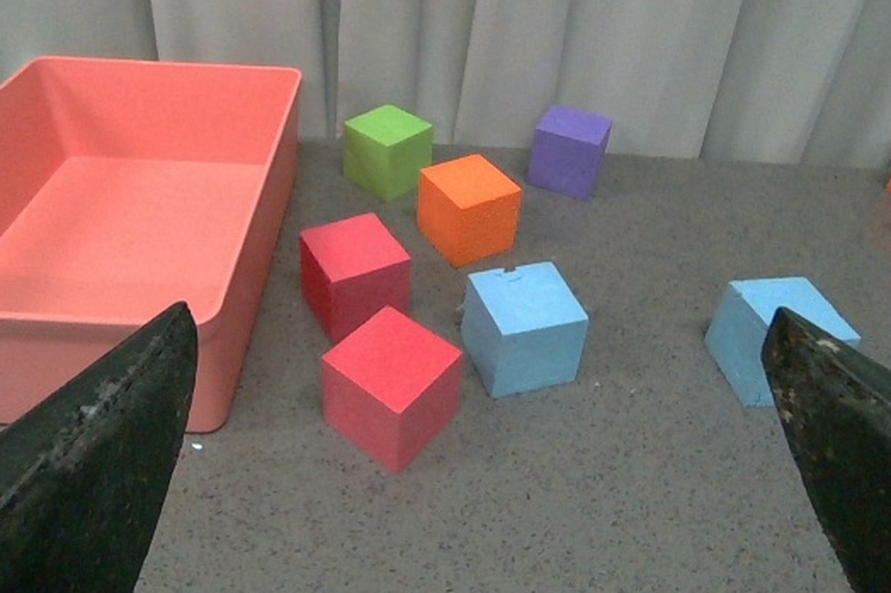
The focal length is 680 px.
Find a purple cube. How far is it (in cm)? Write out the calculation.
Location: (570, 136)
Edges: (557, 191), (578, 110)
Apparent size = √((578 − 557)² + (191 − 110)²) = 84 px
True size ≈ 8.1 cm
Depth = focal length × true size ÷ apparent size = 680 × 8.1 ÷ 84 = 65.6 cm
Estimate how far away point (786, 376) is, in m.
0.094
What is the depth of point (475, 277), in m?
0.458
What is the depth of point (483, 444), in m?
0.415
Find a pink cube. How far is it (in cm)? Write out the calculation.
Location: (391, 378)
Edges: (348, 437), (431, 331)
Apparent size = √((431 − 348)² + (437 − 331)²) = 135 px
True size ≈ 8.0 cm
Depth = focal length × true size ÷ apparent size = 680 × 8.0 ÷ 135 = 40.3 cm
